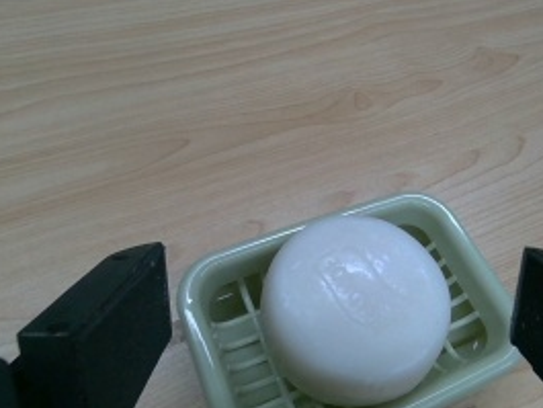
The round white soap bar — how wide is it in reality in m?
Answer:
0.064 meters
